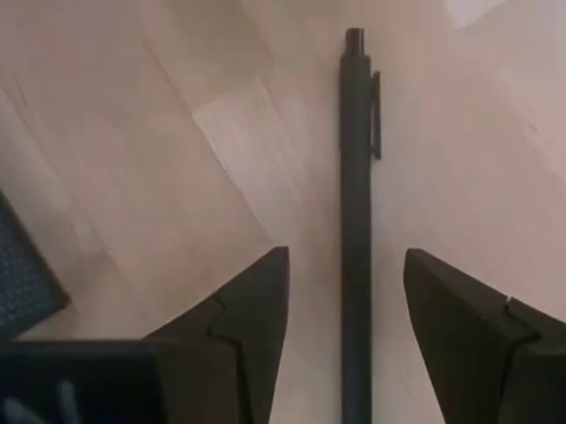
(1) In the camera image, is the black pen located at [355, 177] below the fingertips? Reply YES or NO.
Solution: NO
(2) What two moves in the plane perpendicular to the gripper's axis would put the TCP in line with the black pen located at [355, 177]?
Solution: 0.4 cm to the right and 2.2 cm up
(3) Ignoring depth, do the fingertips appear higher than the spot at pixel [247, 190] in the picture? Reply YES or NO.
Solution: NO
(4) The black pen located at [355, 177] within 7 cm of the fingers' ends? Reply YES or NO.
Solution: YES
